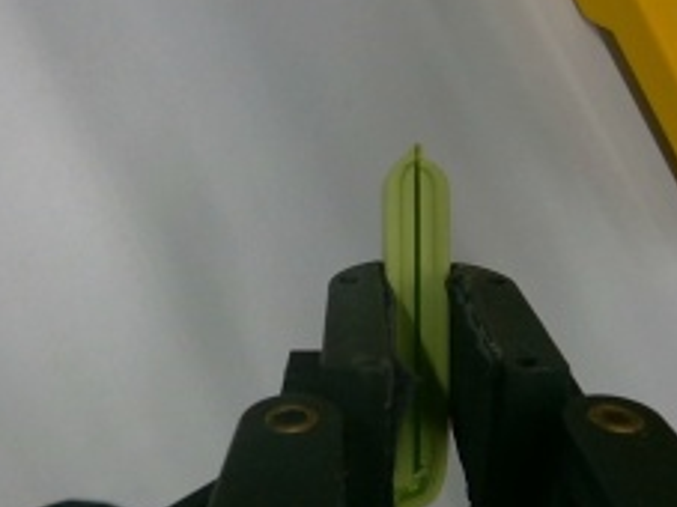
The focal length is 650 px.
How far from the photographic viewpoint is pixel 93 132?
17.1cm

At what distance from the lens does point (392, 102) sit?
0.183m

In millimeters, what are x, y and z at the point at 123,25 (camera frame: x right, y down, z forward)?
(-57, -60, 176)

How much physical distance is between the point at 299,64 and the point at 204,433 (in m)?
0.102

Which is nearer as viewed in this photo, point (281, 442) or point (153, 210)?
point (281, 442)

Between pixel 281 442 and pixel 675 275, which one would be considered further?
pixel 675 275

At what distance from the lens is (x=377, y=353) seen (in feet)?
0.225

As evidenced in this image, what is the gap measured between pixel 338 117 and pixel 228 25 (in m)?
0.039

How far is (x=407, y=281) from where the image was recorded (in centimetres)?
8.4

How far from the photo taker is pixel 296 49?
0.182m

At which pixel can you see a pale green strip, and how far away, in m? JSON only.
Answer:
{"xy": [419, 243], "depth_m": 0.084}

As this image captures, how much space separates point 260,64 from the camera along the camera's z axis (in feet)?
0.590

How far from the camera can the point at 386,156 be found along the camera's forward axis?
18.1 centimetres

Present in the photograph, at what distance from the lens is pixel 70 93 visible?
17.2cm

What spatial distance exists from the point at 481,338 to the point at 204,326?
4.23 inches

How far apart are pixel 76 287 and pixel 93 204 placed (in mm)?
22

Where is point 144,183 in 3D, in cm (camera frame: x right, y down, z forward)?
(-5.0, -1.8, 17.1)

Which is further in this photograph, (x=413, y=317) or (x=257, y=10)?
(x=257, y=10)
